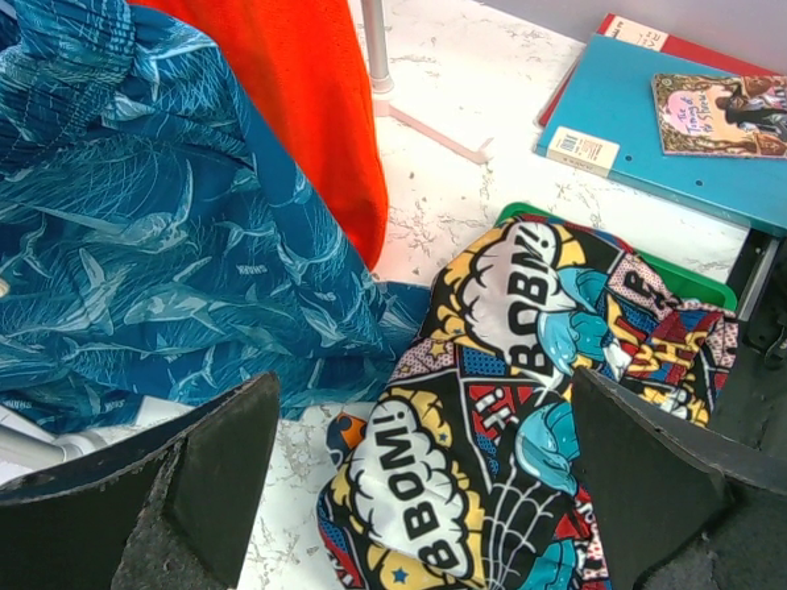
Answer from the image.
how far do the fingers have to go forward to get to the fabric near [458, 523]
approximately 4.2 cm
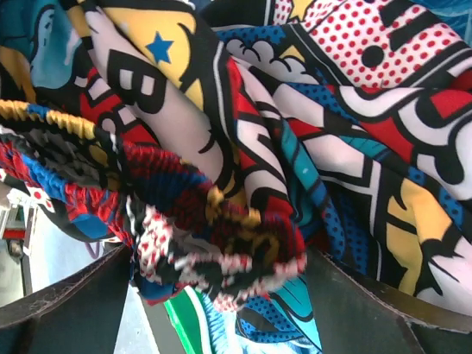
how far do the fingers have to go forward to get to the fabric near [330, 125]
approximately 3.6 cm
